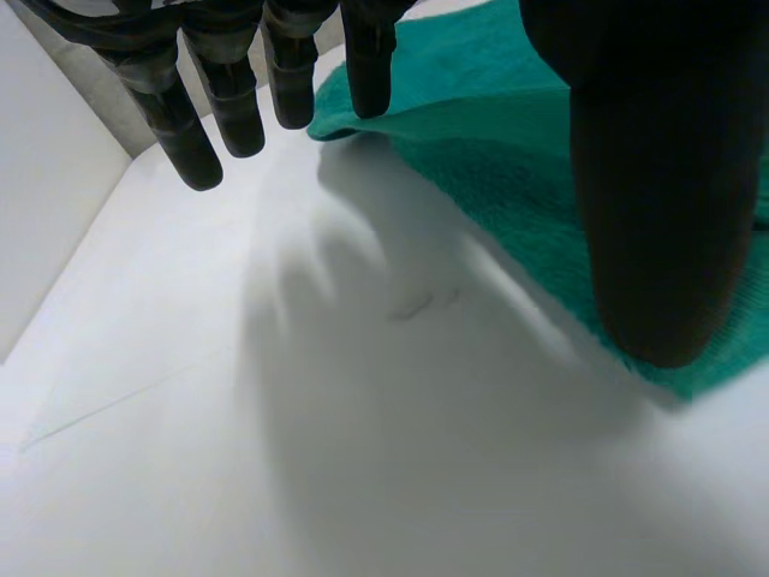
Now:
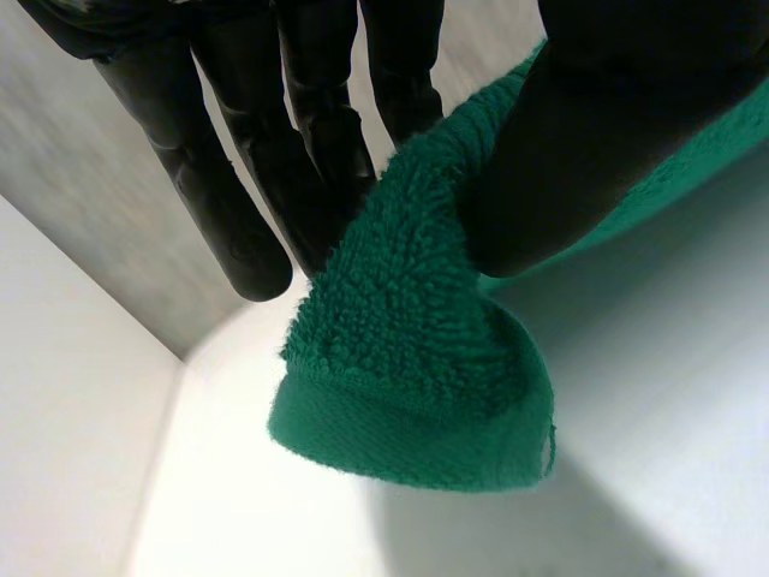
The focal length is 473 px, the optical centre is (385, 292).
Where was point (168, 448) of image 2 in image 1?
[101, 227]
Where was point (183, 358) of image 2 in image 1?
[131, 155]
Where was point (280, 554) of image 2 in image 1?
[190, 302]
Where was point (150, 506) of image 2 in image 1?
[72, 270]
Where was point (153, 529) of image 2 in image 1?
[69, 286]
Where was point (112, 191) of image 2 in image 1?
out of view
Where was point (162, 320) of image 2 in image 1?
[116, 111]
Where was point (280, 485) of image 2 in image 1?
[205, 249]
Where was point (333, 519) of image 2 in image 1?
[251, 275]
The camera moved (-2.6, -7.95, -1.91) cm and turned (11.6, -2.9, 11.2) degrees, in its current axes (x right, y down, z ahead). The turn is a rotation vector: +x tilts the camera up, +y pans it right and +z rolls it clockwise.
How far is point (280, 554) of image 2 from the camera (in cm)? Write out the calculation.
Match in image 1: (190, 302)
Lens distortion: small
Without the rotation = (190, 302) rotated by (-11.6, 2.9, -11.2) degrees = (227, 434)
Disparity in y = 434 - 554 = -120 px
Pixels from centre = 434 - 292 = 142 px
Depth = (focal length · move down - pixels from centre · move ahead) / disparity = (473 · (-7.95) - 142 · (-1.91)) / (-120) = (-3760.35 - (-271.22)) / (-120) = -3489.13 / (-120) = 29.1 cm
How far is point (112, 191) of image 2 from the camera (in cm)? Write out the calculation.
Match in image 1: out of view, so can't triangulate
Depth by eye ≈ 61.0 cm
